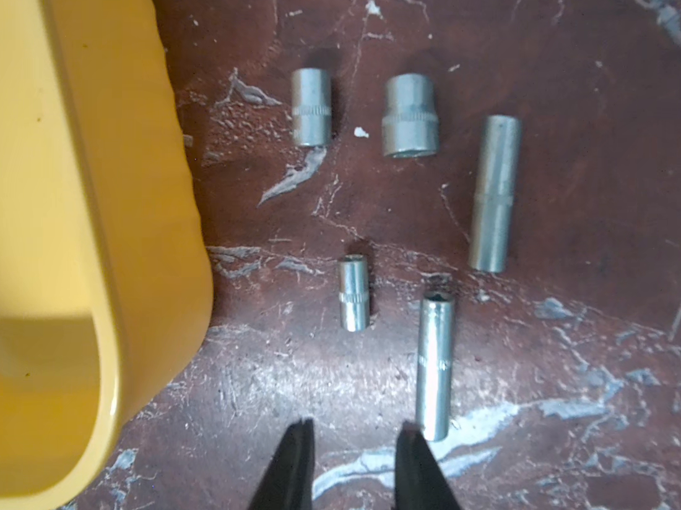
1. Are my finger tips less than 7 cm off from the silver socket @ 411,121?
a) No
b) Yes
a
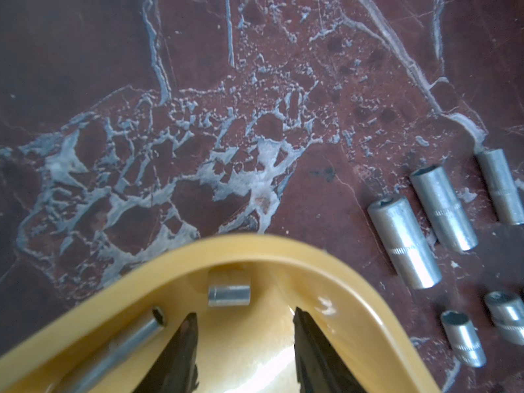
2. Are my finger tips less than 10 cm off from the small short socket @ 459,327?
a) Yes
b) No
b
